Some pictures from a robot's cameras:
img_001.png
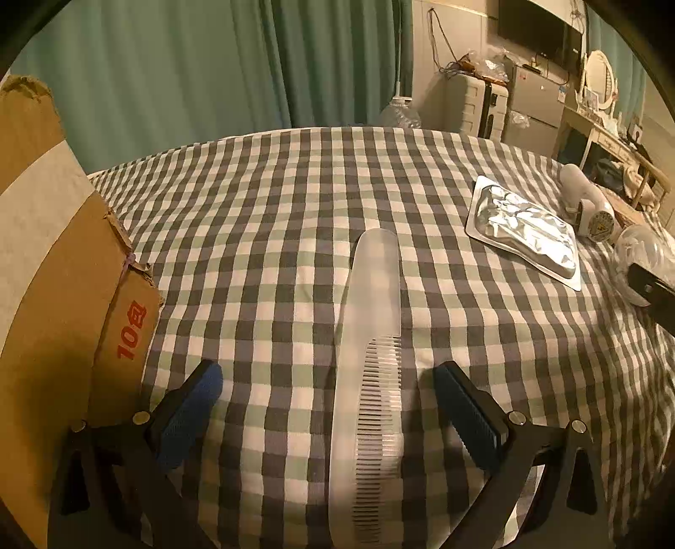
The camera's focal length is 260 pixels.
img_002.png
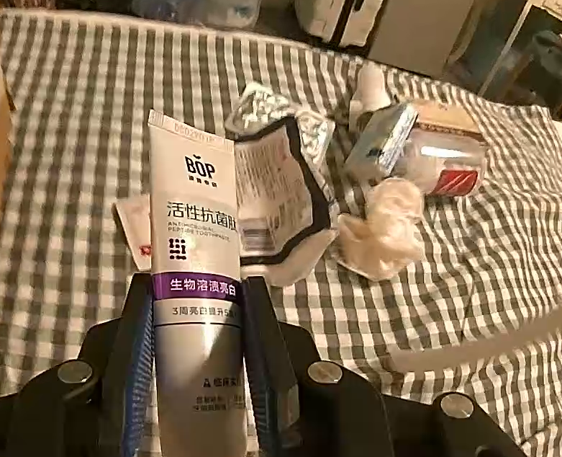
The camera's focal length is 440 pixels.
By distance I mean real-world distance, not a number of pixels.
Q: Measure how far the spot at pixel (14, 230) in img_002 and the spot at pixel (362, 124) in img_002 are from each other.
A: 0.329 m
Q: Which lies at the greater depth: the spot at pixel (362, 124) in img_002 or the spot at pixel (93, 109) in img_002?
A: the spot at pixel (362, 124) in img_002
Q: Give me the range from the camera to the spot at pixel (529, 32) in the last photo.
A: 1.601 m
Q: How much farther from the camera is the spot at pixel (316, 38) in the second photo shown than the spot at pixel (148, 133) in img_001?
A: 1.166 m
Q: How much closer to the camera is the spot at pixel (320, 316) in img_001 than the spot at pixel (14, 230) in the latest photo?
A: 0.158 m
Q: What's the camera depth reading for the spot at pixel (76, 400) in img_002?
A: 0.072 m
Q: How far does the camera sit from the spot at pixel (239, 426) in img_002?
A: 0.114 m
